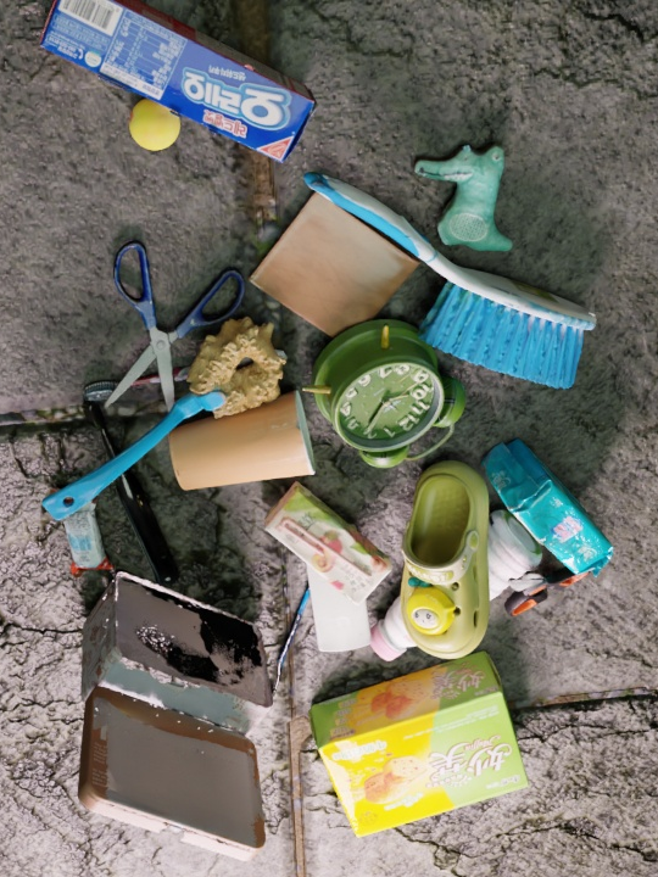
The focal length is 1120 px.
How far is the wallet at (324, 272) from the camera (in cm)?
96.7
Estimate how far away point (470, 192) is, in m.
0.922
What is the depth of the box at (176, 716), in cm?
105.6
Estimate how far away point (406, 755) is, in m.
1.205
